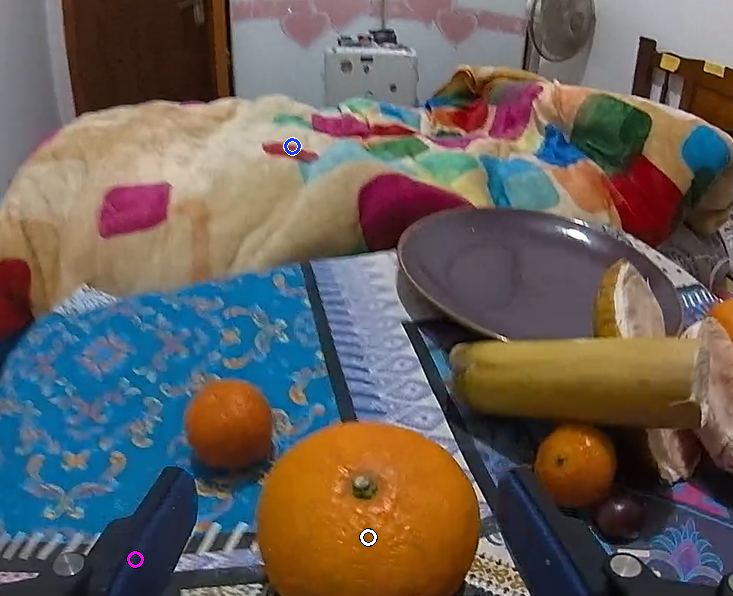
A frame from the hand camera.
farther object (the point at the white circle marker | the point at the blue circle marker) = the point at the blue circle marker
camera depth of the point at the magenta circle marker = 6.4cm
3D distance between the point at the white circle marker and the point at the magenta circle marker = 5.6cm
